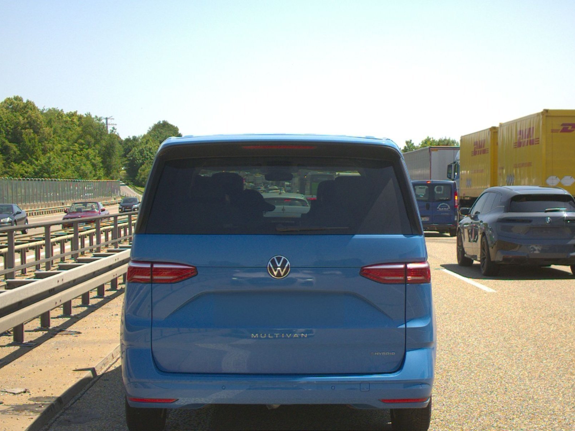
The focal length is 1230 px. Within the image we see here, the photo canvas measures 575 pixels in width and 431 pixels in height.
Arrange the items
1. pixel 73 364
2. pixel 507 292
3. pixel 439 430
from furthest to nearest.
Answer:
pixel 507 292, pixel 73 364, pixel 439 430

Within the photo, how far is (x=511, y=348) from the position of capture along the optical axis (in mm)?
12210

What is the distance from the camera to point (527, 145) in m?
41.4

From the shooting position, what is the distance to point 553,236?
21810 millimetres

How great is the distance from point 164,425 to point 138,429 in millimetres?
148

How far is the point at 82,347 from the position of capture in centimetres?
1172

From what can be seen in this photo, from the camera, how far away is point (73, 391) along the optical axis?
29.6ft

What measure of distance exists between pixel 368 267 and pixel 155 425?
1502mm

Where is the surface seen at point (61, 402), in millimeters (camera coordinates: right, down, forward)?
(-1569, 1294, 8588)

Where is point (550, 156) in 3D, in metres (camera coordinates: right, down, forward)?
(8.09, -1.81, 37.92)

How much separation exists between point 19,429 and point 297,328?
1971 mm

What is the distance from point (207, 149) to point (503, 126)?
40.4 m

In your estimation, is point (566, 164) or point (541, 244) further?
point (566, 164)

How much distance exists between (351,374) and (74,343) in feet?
18.4

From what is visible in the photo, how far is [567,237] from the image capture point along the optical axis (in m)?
22.0

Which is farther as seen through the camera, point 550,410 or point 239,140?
point 550,410

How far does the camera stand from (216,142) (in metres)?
7.25

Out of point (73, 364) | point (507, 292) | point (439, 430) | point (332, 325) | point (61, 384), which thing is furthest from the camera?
point (507, 292)

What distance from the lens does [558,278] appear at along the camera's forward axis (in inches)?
895

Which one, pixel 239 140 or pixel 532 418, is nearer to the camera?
pixel 239 140

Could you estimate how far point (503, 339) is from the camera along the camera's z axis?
13002mm

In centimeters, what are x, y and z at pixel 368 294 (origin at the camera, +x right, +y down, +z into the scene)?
(45, 44, 686)

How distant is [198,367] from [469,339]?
22.3ft
